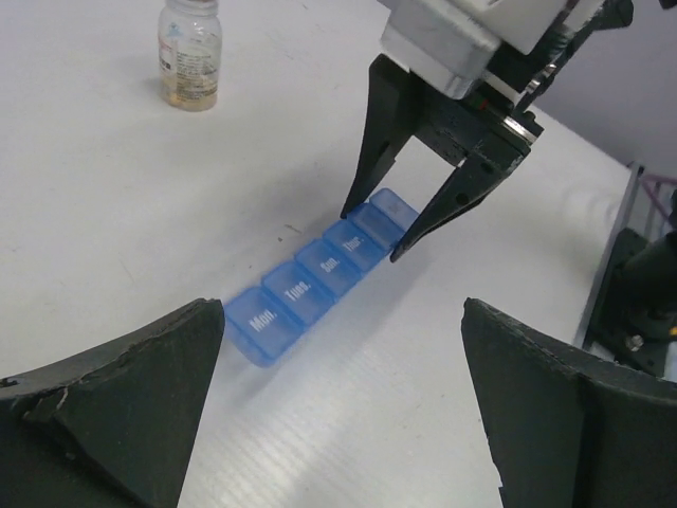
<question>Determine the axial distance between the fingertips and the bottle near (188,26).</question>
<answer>0.262 metres</answer>
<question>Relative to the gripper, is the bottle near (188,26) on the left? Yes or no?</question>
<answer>Yes</answer>
